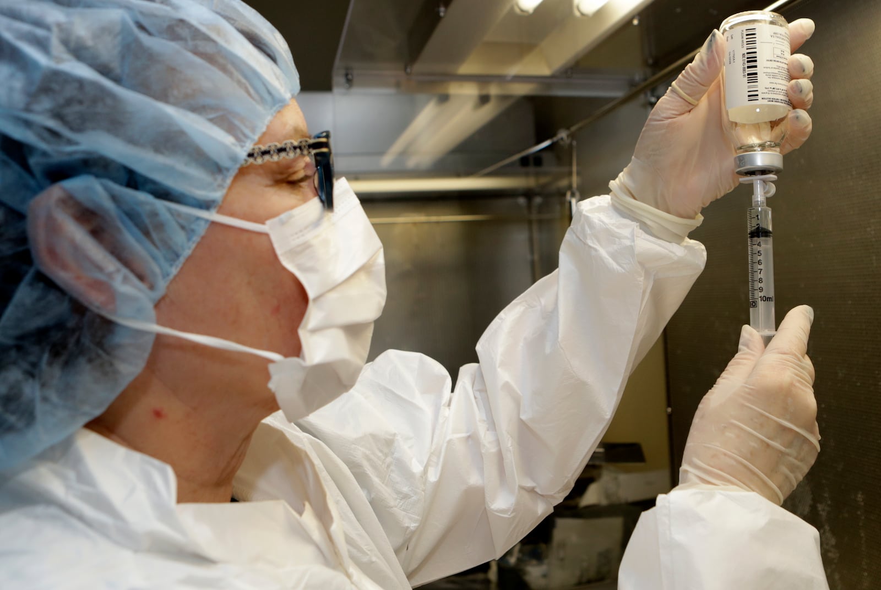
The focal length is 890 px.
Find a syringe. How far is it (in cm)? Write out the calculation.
Location: (761, 255)
Endpoints: (760, 176), (765, 343)
Apparent span = √((765 − 760)² + (343 − 176)²) = 167 px
Real span ≈ 10.5 cm
Depth = focal length × real span ÷ apparent span = 890 × 10.5 ÷ 167 = 56.0 cm
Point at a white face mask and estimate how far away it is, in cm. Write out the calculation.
Location: (330, 290)
Endpoints: (295, 419), (340, 179)
Apparent span = √((340 − 295)² + (419 − 179)²) = 244 px
Real span ≈ 13.7 cm
Depth = focal length × real span ÷ apparent span = 890 × 13.7 ÷ 244 = 50.0 cm
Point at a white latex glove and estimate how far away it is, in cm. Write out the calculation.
Location: (700, 136)
Endpoints: (634, 198), (813, 31)
Apparent span = √((813 − 634)² + (198 − 31)²) = 245 px
Real span ≈ 16.4 cm
Depth = focal length × real span ÷ apparent span = 890 × 16.4 ÷ 245 = 59.6 cm
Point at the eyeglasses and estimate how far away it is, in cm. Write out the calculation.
Location: (302, 149)
Endpoints: (255, 145), (332, 171)
Apparent span = √((332 − 255)² + (171 − 145)²) = 81 px
Real span ≈ 4.7 cm
Depth = focal length × real span ÷ apparent span = 890 × 4.7 ÷ 81 = 51.6 cm
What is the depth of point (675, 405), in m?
0.786
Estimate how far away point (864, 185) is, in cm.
55.5
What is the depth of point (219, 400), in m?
0.502
